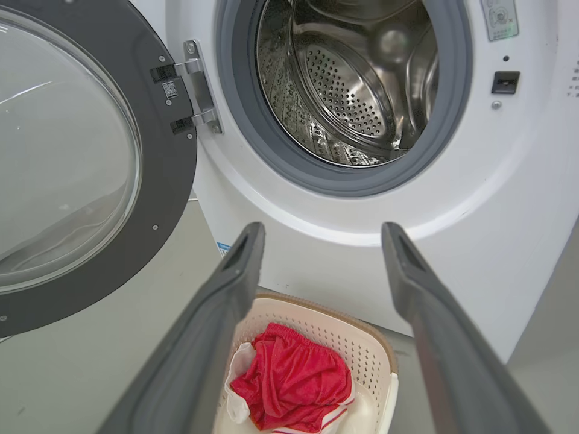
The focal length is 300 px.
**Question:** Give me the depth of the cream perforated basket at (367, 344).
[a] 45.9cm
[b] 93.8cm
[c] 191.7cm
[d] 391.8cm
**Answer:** a

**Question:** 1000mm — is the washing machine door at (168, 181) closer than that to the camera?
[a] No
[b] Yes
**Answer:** b

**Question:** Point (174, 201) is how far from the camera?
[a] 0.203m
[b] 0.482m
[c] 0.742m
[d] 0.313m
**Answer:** b

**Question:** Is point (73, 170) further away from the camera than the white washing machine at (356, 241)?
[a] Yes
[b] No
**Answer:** b

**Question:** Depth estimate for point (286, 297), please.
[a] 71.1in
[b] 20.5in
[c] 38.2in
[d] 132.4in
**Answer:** b

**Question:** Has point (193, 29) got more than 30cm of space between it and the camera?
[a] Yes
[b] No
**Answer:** a

